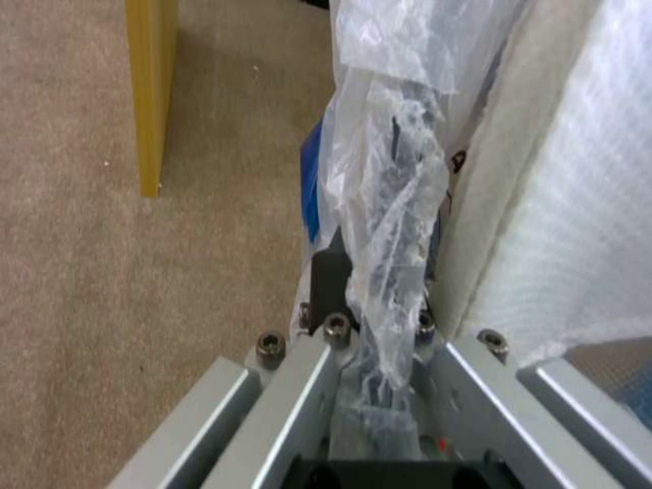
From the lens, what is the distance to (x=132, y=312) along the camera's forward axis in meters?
0.453

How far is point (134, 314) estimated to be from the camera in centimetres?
45.3

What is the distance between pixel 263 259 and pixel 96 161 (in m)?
0.298

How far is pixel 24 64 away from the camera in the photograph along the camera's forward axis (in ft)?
1.890

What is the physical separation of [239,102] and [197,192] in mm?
221

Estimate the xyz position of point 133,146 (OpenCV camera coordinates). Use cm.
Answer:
(-33.6, -13.3, 57.6)

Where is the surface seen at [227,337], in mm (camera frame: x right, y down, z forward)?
(-143, 98, 482)

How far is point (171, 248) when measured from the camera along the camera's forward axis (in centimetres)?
51.5

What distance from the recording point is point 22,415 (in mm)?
365

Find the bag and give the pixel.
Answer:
(387,170)

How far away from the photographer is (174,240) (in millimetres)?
523

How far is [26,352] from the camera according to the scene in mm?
391

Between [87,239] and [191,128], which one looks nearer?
[87,239]

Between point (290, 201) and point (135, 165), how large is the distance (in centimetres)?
27.1

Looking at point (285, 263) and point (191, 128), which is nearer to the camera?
point (285, 263)

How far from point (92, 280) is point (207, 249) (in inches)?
6.24

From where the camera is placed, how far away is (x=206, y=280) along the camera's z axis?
1.675 ft

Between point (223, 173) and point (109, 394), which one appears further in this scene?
point (223, 173)
